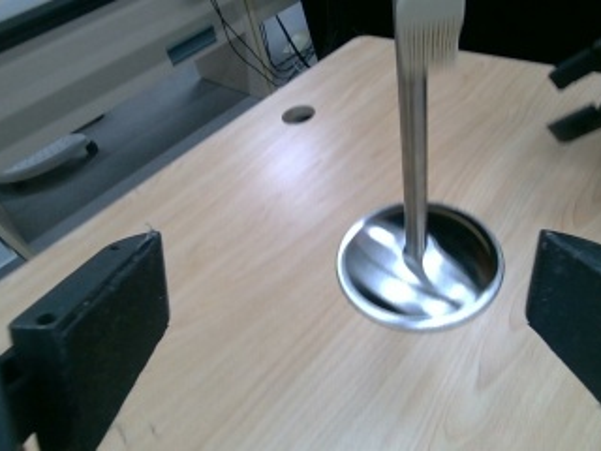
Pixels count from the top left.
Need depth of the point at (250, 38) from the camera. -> About 1.601 m from the camera.
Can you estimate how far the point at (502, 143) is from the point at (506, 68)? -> About 0.169 m.
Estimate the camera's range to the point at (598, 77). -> I'd estimate 0.502 m.
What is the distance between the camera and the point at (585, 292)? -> I'd estimate 0.077 m.
